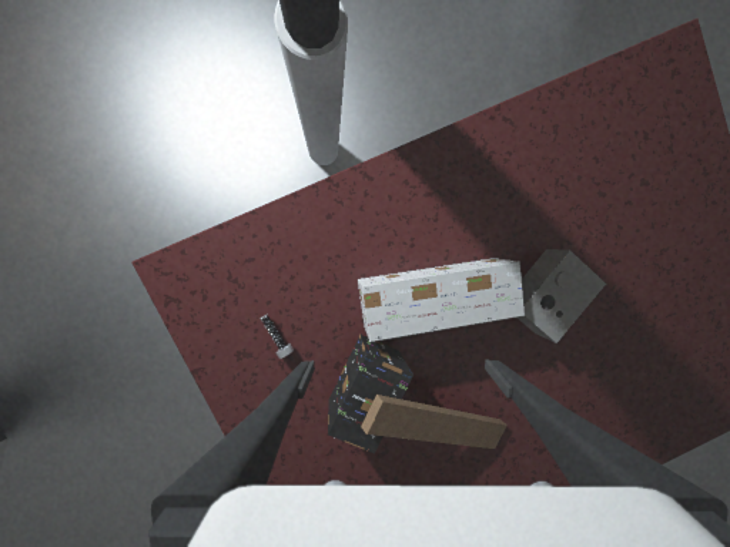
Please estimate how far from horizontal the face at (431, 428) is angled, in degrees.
25 deg.
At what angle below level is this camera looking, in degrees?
82 deg.
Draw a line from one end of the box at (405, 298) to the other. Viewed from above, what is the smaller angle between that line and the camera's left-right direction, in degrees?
8 deg.
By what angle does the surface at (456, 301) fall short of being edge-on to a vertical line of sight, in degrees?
90 deg.
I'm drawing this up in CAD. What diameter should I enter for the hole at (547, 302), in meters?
0.021 metres.
